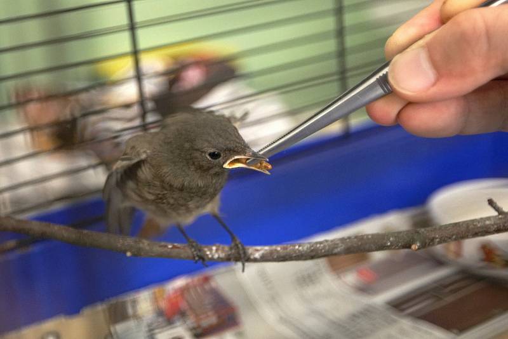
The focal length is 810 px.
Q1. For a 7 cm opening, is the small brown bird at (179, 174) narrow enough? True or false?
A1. true

